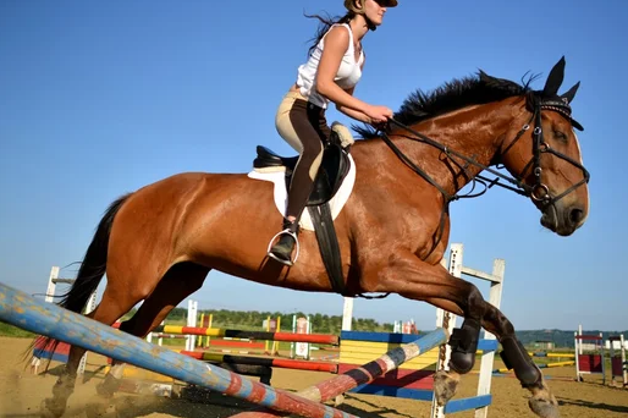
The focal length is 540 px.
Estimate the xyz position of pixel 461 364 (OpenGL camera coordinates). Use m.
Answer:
(0.93, -0.99, -3.43)

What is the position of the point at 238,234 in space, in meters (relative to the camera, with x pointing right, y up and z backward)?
(-0.57, -0.19, -4.12)

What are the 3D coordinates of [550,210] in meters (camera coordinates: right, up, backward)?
(1.69, -0.01, -3.90)

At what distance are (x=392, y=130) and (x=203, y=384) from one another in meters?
2.95

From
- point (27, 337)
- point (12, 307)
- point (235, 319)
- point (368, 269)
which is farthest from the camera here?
point (235, 319)

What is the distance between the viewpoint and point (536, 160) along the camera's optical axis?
4015 millimetres

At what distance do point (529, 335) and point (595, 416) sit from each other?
201 ft

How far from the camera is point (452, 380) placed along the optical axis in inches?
137

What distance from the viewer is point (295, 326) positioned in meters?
20.5

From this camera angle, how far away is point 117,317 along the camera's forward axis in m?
4.40

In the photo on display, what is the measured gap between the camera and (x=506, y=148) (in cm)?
423

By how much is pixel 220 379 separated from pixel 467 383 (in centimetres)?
1424

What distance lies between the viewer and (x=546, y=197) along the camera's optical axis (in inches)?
154

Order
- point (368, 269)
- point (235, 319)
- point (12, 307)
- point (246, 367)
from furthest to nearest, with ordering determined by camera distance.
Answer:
point (235, 319)
point (246, 367)
point (368, 269)
point (12, 307)

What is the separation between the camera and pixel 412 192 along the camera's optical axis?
12.9 ft

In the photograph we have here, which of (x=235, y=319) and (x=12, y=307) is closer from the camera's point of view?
(x=12, y=307)

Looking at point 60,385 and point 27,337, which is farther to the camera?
point 27,337

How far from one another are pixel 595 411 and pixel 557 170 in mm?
8063

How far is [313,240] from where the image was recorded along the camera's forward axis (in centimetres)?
392

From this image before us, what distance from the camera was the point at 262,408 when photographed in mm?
2679

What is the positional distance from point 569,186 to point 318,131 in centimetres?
189

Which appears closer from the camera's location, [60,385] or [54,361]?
[60,385]

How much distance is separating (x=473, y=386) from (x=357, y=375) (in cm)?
1125
